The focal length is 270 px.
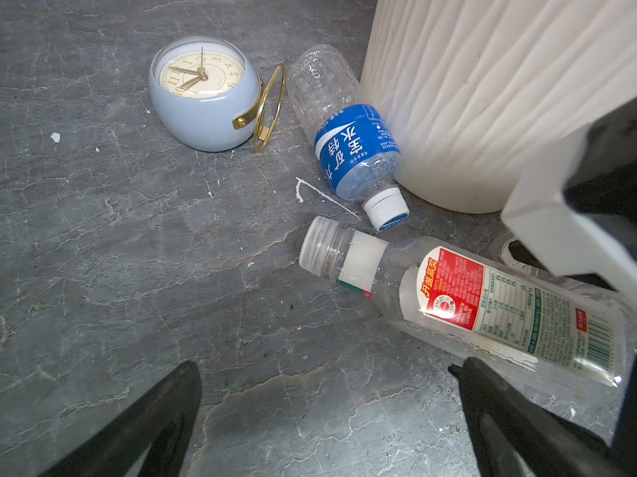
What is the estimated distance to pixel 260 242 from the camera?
8.72 inches

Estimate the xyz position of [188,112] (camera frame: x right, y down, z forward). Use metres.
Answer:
(-0.099, -0.091, 0.207)

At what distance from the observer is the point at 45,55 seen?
0.261m

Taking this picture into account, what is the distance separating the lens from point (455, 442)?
18.7cm

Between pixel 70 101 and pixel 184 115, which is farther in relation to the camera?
pixel 70 101

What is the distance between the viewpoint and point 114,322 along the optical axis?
0.616 feet

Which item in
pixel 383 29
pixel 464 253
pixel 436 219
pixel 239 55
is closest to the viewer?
pixel 464 253

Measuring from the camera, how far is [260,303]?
204 millimetres

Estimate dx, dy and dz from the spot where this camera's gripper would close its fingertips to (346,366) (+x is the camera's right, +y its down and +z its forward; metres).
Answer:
(0.017, 0.039, 0.100)

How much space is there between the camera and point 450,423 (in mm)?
191

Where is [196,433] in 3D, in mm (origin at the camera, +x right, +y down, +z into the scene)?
(-73, 110, 172)

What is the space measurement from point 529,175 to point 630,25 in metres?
0.104

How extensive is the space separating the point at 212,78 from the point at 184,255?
0.450 feet

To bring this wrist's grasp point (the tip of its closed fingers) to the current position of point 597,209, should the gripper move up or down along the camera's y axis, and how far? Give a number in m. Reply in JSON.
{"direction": "up", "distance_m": 0.052}

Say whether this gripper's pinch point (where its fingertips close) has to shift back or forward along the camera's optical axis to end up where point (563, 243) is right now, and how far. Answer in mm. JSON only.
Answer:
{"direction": "back", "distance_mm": 29}

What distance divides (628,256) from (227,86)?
248 mm

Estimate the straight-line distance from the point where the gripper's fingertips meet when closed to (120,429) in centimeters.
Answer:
5.9

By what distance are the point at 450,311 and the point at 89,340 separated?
228 mm

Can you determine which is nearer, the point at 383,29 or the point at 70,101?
the point at 383,29

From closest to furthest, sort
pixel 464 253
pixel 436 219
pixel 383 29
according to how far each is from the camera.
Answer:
pixel 464 253
pixel 383 29
pixel 436 219

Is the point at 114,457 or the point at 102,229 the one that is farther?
the point at 102,229

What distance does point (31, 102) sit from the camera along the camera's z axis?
241 mm

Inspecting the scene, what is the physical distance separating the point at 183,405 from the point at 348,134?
0.578 ft

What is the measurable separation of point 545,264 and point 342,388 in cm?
15.3

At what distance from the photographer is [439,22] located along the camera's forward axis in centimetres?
14.9

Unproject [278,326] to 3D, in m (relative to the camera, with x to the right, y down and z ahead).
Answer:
(-0.029, 0.059, 0.200)

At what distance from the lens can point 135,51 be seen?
0.279 meters
